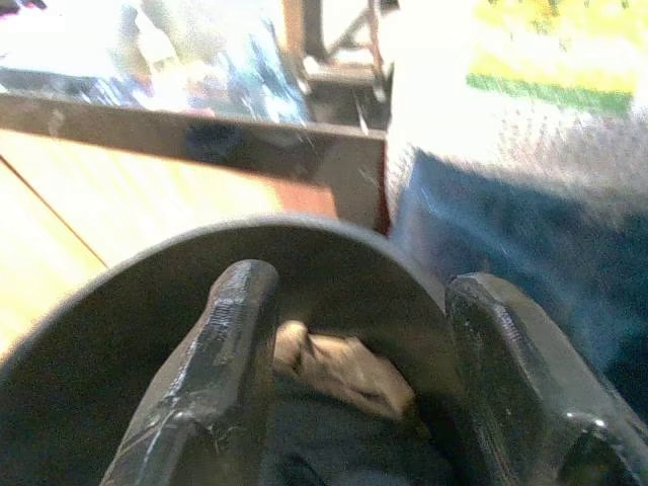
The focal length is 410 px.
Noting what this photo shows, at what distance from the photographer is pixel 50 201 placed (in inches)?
37.94

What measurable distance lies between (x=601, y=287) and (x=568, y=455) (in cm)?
30.8

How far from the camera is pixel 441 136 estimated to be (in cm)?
27.6

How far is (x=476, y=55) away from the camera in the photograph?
0.22 metres

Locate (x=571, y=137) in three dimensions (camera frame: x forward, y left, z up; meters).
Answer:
(0.225, -0.137, 0.058)

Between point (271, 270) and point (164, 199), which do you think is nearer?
point (271, 270)

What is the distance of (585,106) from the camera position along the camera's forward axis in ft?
0.68

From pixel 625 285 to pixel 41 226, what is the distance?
113.0 centimetres

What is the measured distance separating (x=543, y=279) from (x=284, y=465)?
0.25 m

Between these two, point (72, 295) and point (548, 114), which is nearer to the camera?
point (548, 114)

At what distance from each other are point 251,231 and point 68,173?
2.613 feet

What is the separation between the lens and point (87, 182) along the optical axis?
83.0cm

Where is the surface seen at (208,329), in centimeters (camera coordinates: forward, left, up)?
(6.8, 2.0, -1.5)

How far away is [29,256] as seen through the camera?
3.251 feet

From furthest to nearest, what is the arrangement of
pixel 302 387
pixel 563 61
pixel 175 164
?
pixel 175 164, pixel 302 387, pixel 563 61

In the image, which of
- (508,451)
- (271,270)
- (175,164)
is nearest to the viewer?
(508,451)

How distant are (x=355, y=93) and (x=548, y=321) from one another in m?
0.48

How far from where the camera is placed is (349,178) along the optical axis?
1.698 ft

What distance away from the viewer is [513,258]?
0.34 meters

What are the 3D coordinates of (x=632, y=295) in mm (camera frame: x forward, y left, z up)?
(302, -229, -40)

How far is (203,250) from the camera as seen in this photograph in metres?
0.29

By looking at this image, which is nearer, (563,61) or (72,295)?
(563,61)

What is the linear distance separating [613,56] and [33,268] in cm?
119.8
